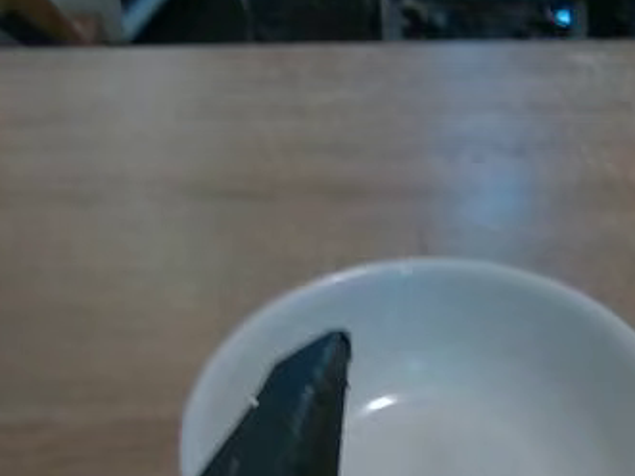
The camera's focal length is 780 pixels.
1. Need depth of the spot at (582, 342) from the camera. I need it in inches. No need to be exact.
10 in.
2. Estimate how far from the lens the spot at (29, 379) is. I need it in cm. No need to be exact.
31 cm.
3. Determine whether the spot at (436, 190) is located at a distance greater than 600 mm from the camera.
Nope.
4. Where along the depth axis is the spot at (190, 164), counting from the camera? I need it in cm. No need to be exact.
45 cm.
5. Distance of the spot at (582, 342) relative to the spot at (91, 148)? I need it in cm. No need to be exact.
32 cm.
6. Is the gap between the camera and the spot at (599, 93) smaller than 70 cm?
Yep.
